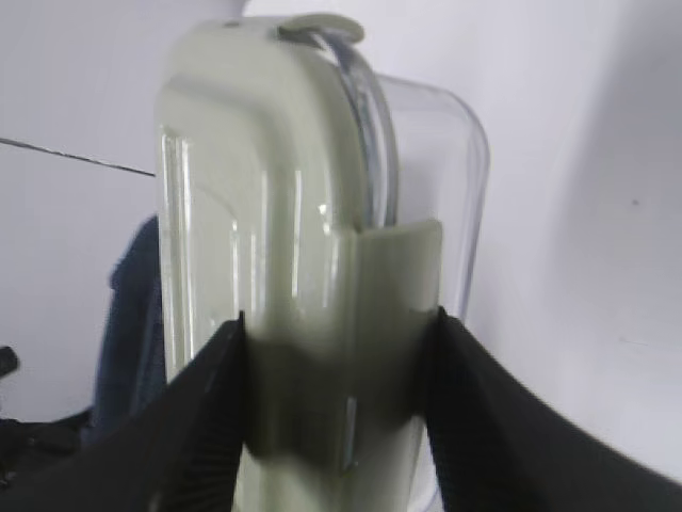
Prompt: What's the distance to the point at [141, 141] from the camera position? Tell me briefly.
Response: I'd say 73.7 cm.

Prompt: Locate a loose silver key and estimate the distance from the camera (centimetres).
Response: There isn't a loose silver key in this view.

Prompt: camera to the point at [644, 434] distance pls
Tell me briefly.
Response: Around 24.2 cm.

Prompt: depth of the box located at [308, 267]
Tell me briefly.
Response: It's roughly 9.7 cm from the lens.

